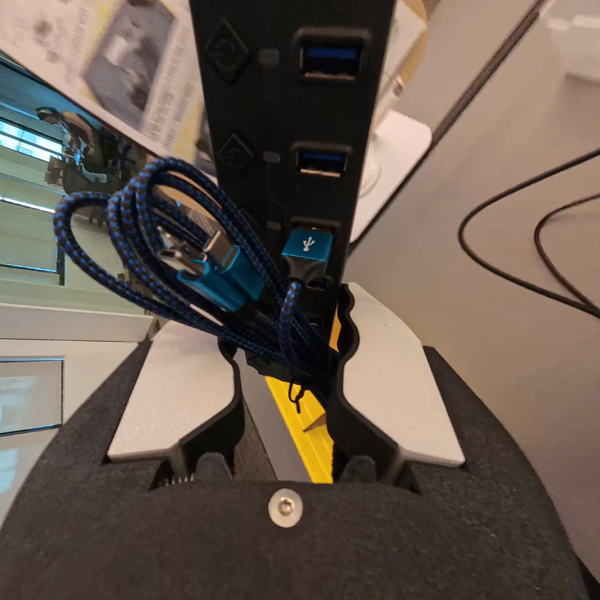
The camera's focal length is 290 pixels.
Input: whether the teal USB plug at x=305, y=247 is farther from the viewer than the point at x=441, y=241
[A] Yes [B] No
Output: B
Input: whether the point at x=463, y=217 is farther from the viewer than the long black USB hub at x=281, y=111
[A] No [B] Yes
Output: B
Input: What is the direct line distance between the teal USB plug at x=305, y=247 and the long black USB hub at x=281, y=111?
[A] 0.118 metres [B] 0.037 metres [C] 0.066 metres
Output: B
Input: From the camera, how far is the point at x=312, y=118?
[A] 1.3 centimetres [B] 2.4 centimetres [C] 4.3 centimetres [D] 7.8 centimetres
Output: D
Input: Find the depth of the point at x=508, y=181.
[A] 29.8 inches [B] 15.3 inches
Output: B
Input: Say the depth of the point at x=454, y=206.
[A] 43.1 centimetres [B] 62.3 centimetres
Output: A
